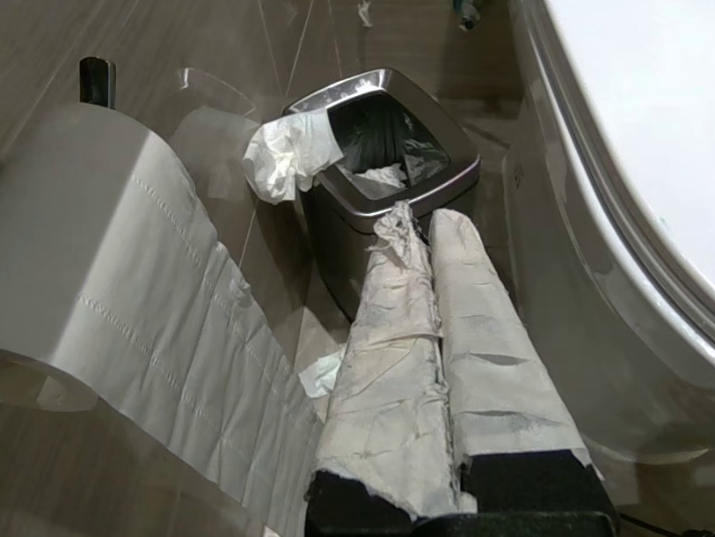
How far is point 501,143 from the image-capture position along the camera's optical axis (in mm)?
1091

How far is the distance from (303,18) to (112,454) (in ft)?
2.19

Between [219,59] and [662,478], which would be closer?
[219,59]

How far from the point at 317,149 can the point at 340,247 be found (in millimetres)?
118

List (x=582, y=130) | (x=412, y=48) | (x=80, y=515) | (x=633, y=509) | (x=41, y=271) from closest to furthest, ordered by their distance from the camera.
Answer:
(x=41, y=271)
(x=80, y=515)
(x=582, y=130)
(x=633, y=509)
(x=412, y=48)

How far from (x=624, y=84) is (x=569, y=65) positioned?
4.9cm

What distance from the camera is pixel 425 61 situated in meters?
1.06

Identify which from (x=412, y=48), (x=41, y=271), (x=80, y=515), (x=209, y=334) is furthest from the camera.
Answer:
(x=412, y=48)

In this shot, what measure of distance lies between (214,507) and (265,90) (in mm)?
453

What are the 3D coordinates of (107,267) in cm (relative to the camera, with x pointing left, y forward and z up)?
(8.4, 19.2, 0.0)

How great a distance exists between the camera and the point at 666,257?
363 mm

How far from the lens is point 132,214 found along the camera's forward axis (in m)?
0.21

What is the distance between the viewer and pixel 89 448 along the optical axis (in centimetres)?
35.0

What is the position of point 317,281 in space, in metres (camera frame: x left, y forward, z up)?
(0.061, 0.871, -0.020)

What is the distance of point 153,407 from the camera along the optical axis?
0.22 m

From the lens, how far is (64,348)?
174mm

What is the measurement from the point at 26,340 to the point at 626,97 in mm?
432

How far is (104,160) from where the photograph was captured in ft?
0.67

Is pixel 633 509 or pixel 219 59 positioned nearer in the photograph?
pixel 219 59

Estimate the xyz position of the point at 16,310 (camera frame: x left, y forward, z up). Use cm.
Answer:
(10.2, 17.0, -1.3)

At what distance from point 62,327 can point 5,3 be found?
0.17 meters

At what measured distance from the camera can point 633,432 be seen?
58.5cm

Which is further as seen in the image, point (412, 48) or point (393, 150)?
point (412, 48)
